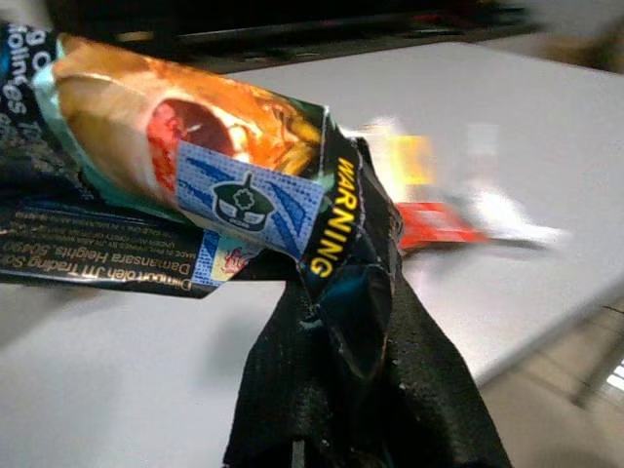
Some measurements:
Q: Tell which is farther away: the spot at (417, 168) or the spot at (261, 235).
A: The spot at (417, 168)
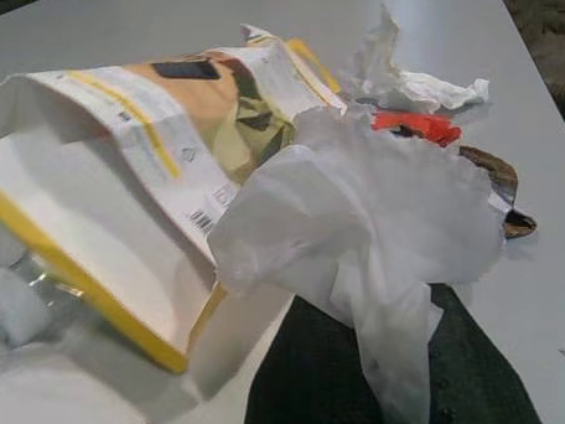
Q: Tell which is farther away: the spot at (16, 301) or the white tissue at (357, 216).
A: The spot at (16, 301)
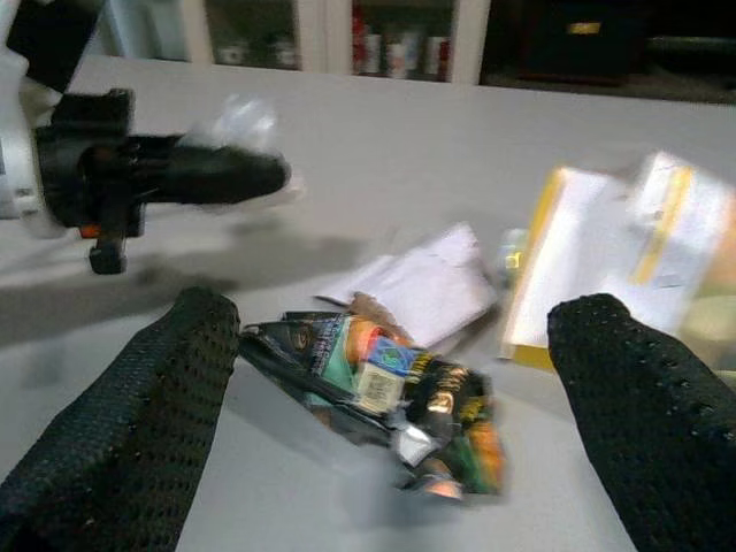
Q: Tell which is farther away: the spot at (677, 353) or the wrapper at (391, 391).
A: The wrapper at (391, 391)
